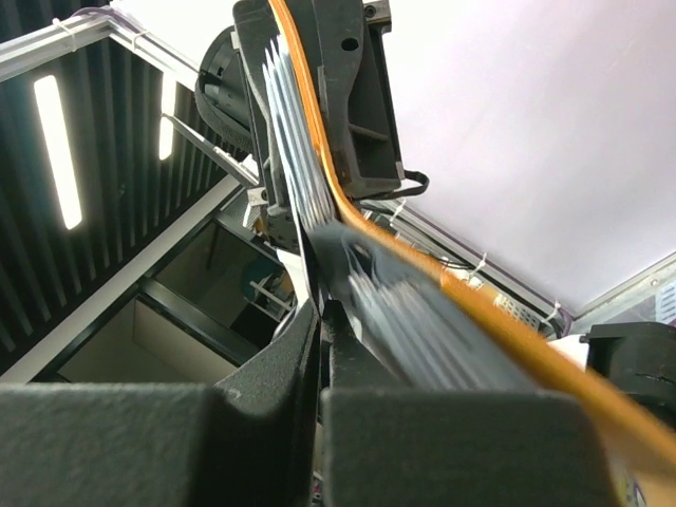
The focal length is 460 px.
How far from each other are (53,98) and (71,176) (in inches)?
22.77

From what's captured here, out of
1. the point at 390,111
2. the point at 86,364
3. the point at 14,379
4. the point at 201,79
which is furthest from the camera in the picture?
the point at 86,364

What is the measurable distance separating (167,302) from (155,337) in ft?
1.36

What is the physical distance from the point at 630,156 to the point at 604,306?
0.23m

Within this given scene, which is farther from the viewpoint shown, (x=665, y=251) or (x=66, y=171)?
(x=66, y=171)

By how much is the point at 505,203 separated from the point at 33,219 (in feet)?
9.81

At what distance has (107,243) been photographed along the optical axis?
367.4cm

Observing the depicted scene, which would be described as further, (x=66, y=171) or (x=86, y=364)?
(x=86, y=364)

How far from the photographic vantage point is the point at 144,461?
31 mm

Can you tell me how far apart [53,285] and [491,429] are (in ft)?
12.92

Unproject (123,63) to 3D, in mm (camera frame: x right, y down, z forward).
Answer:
(-1280, -1130, 2698)

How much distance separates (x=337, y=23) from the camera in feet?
0.63

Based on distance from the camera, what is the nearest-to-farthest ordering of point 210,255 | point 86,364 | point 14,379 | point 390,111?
point 390,111, point 14,379, point 86,364, point 210,255

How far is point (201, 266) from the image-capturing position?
465.2 centimetres

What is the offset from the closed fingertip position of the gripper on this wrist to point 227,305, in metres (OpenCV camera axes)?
(-1.111, 0.511, 4.472)

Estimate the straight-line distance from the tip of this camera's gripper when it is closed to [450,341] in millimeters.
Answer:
66

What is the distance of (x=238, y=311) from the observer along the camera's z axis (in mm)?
4642

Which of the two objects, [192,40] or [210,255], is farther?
[210,255]

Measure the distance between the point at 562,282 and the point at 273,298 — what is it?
14.230ft

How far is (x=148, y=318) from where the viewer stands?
4247 millimetres

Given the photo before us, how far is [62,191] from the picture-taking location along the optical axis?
107.32 inches

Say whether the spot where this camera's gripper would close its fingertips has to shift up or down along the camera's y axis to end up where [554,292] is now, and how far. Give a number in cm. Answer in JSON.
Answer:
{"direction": "down", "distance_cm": 4.3}

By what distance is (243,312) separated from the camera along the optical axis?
4692 mm

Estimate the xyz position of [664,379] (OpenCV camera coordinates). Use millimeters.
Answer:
(226, 87, 309)

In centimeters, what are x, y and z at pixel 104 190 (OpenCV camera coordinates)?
(-166.2, -44.7, 323.3)

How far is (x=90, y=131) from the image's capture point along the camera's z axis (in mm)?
2774

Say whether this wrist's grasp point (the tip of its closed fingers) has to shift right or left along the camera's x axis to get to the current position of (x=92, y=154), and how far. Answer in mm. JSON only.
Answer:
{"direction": "left", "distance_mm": 1564}
